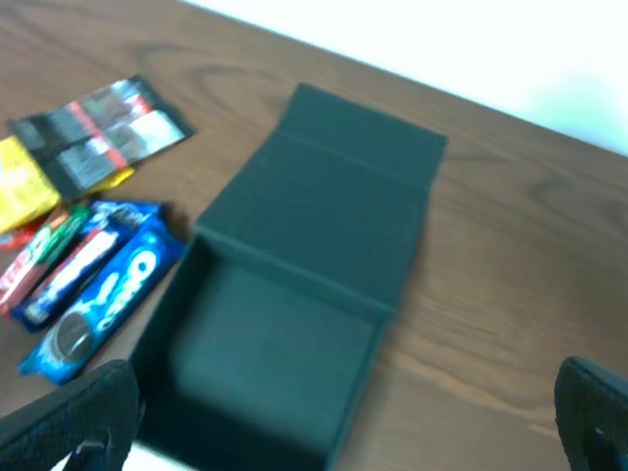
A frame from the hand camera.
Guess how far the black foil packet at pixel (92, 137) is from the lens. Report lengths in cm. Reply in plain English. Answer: The distance from the camera to the black foil packet at pixel (92, 137) is 48.3 centimetres.
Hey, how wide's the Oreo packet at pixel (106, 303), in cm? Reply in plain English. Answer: The width of the Oreo packet at pixel (106, 303) is 4.6 centimetres.
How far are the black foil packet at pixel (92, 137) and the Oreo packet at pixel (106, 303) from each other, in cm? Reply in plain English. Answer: The Euclidean distance from the black foil packet at pixel (92, 137) to the Oreo packet at pixel (106, 303) measures 19.8 centimetres.
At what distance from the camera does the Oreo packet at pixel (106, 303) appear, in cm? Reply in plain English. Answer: The camera sees the Oreo packet at pixel (106, 303) at a depth of 41.1 centimetres.
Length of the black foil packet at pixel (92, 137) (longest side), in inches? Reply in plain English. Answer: Measured along its longest side, the black foil packet at pixel (92, 137) is about 6.1 inches.
